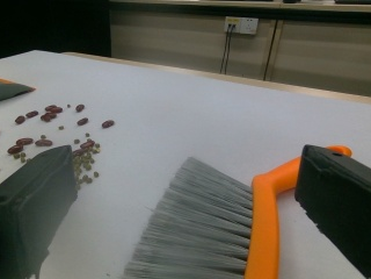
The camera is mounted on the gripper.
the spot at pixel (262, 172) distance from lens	23.2 cm
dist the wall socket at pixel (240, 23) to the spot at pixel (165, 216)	140.8 cm
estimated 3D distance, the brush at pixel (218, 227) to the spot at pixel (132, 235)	5.9 cm
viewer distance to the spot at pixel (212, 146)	26.4 cm
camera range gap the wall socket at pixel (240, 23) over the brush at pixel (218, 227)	120.2 cm
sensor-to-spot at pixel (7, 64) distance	49.9 cm
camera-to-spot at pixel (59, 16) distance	101.9 cm
